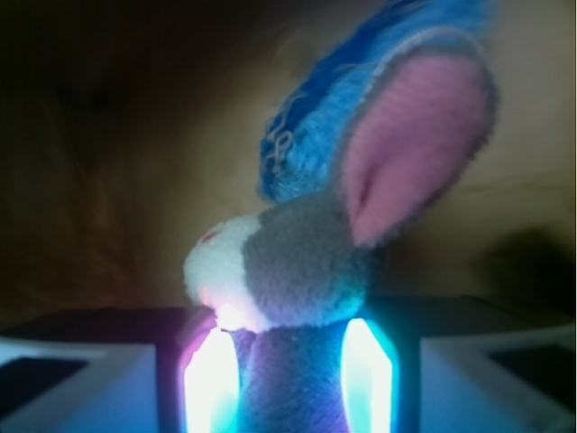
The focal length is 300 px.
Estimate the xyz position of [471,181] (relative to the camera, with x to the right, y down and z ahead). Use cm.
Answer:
(6.2, -1.2, 9.0)

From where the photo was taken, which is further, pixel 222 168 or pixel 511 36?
pixel 222 168

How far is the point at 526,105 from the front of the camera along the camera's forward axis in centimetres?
8.1

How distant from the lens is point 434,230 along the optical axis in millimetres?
96

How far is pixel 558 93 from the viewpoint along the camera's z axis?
0.08m

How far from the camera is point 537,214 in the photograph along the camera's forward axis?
0.08 m

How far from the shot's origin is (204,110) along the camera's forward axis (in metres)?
0.12

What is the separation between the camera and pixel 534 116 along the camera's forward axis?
80 millimetres

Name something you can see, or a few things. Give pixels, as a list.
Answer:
- gray animal [297,262]

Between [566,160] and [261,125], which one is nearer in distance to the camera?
[566,160]

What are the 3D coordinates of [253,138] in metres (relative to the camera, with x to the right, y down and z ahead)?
(-0.008, -0.032, 0.115)

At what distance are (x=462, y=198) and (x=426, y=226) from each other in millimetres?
14

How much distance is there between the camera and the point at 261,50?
0.353 ft

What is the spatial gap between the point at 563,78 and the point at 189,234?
0.464ft

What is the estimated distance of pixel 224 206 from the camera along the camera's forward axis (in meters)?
0.12

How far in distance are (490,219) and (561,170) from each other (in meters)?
0.03

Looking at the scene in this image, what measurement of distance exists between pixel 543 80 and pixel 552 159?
2.3 cm
